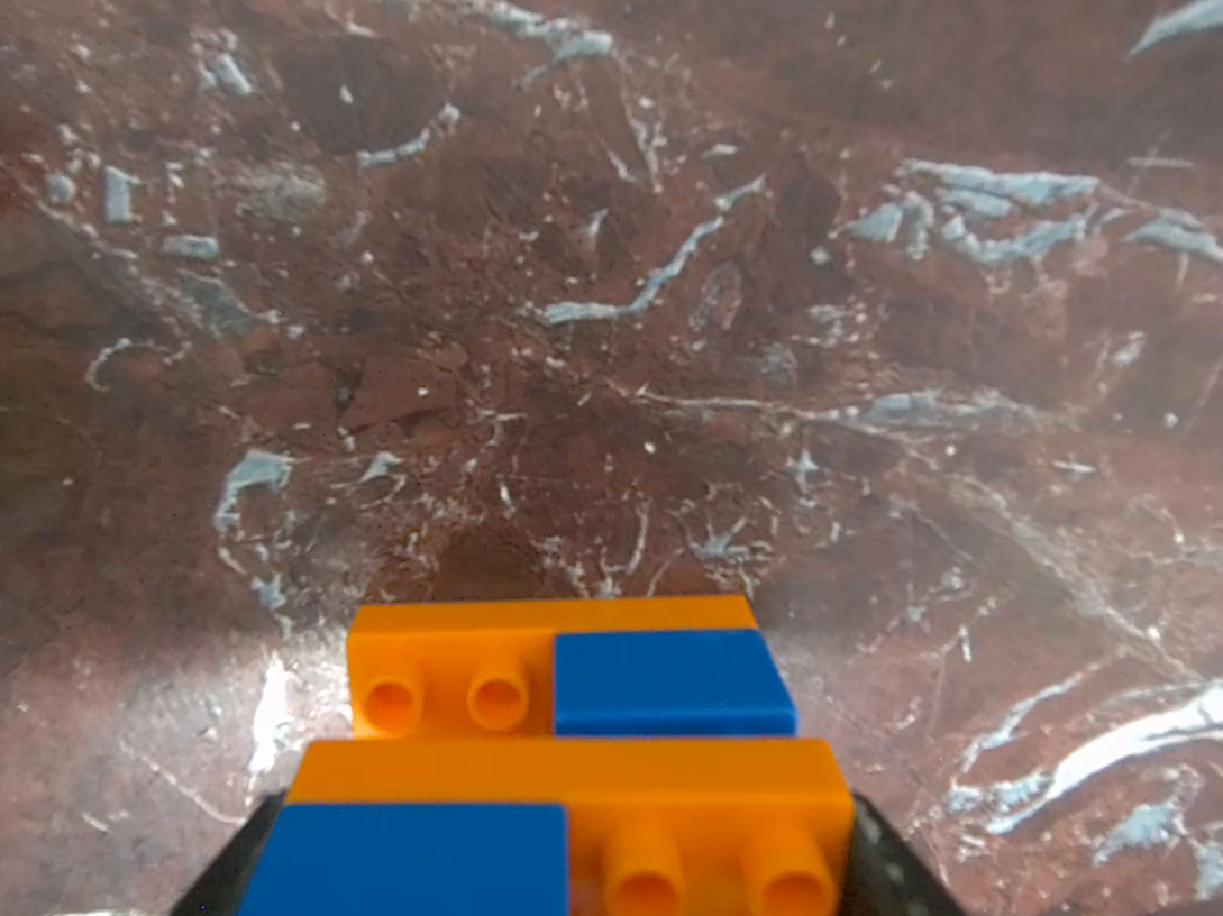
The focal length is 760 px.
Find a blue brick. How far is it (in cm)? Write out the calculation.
Pixel: (394, 895)
Edges: (245, 894), (568, 894)
Span in the image = 568 - 245 = 323 px
Physical span ≈ 3.2 cm
Depth = focal length · physical span / span in the image = 760 · 3.2 / 323 = 7.5 cm
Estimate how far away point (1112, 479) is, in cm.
12.1
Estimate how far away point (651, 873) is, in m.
0.080
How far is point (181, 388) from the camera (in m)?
0.117
